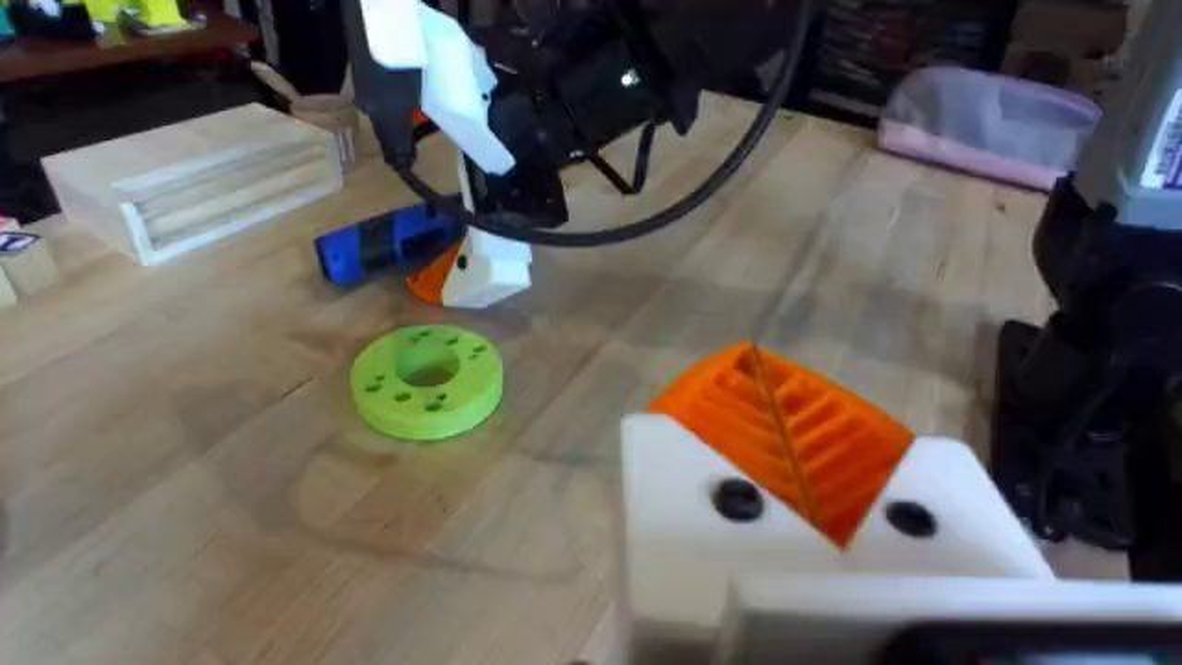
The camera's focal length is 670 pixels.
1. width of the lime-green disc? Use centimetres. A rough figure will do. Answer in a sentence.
It measures about 9 cm.
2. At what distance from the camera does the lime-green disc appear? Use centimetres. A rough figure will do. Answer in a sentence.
Its depth is about 43 cm.
